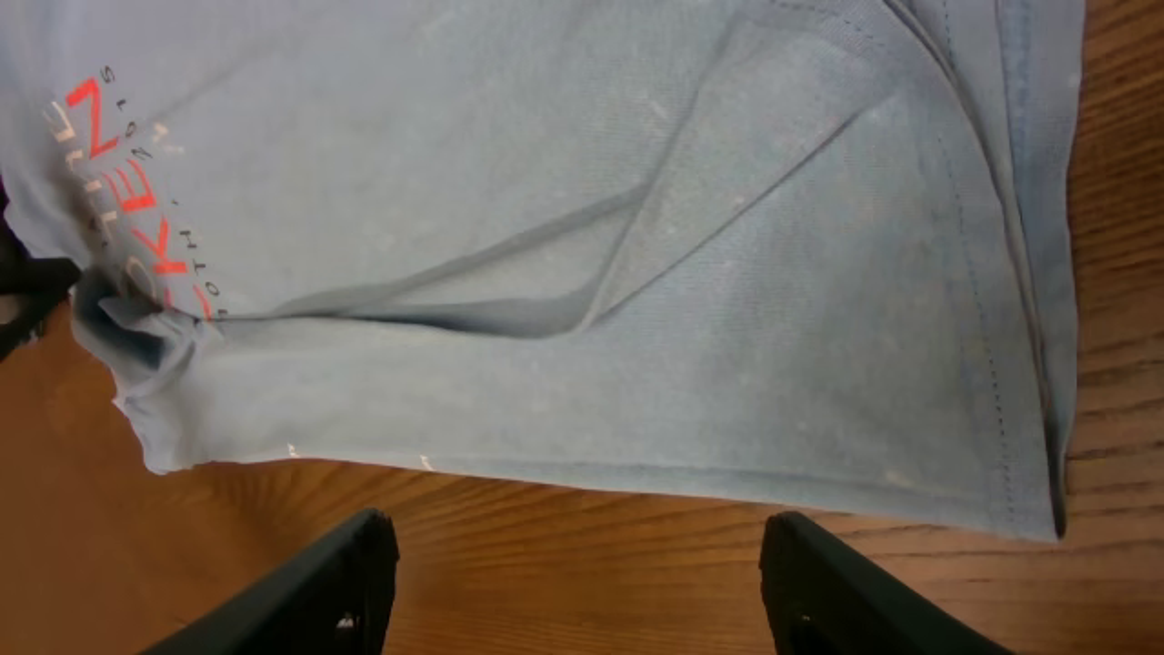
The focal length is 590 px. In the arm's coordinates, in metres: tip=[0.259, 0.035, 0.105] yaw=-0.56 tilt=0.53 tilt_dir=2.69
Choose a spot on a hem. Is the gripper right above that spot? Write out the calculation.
Hem: at (728, 477)
Going straight down, the gripper lands at: (767, 291)
Offset right in the picture ≈ -0.002 m
Offset up in the picture ≈ -0.077 m
Picture right, in the arm's axes = (cos(yaw), sin(yaw)) = (cos(-0.56), sin(-0.56)) = (0.847, -0.531)
Picture up, in the arm's axes = (-sin(yaw), cos(yaw)) = (0.531, 0.847)
Move = offset right · picture right + offset up · picture up = -0.002 · (0.847, -0.531) + (-0.077) · (0.531, 0.847) = (-0.043, -0.064) m
Goal = tip + move = (0.259, 0.035) + (-0.043, -0.064) = (0.216, -0.029) m
Length of the move = √((-0.043)² + (-0.064)²) = 0.077 m
Lined up (within 0.02 m)? 0.077 ≥ 0.02, so no
